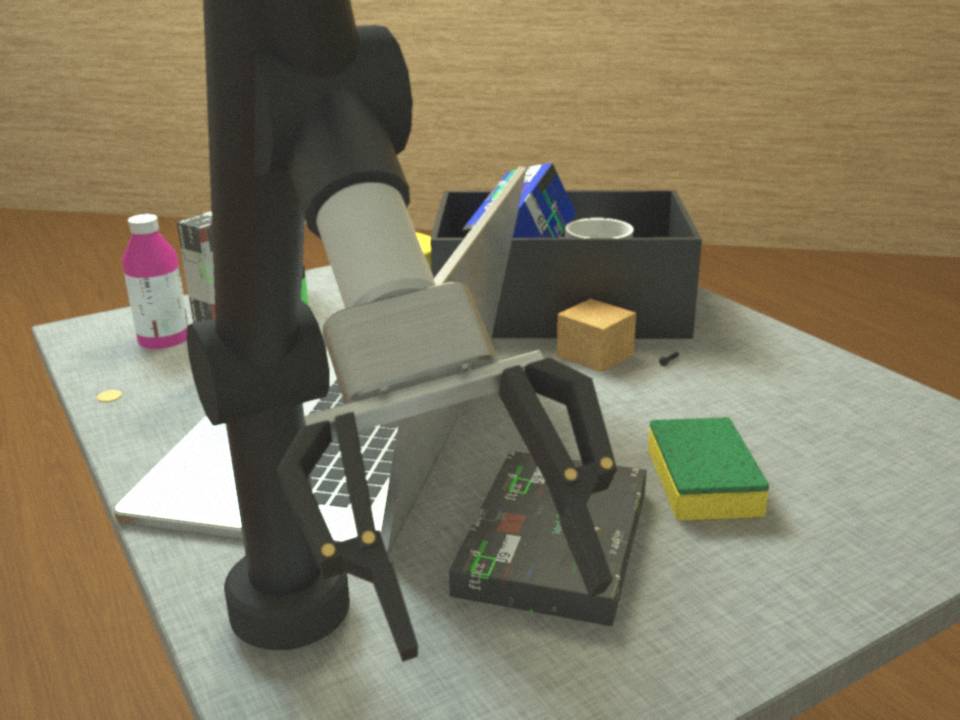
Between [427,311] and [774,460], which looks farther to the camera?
[774,460]

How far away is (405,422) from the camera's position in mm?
669

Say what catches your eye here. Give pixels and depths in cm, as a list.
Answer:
- box (535, 547): 69.9 cm
- sponge (707, 469): 77.9 cm

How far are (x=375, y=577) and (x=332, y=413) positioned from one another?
0.068 meters

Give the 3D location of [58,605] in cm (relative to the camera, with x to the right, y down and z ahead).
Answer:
(-81.4, 47.4, 182.1)

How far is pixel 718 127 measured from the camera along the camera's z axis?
3.476 meters

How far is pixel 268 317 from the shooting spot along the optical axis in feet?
1.750

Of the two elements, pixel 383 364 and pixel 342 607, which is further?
pixel 342 607

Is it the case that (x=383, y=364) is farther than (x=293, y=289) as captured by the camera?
No

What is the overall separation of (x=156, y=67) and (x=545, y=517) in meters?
3.631

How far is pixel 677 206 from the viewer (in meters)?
1.163

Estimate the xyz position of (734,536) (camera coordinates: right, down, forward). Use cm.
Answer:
(20.2, 14.0, 74.9)

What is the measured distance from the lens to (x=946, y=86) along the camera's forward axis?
326.0cm

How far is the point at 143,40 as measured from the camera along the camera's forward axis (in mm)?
3793

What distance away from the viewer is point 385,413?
37.9 centimetres

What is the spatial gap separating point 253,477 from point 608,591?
254mm

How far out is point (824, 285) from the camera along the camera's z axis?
3263 millimetres

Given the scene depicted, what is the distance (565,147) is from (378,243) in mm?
3339
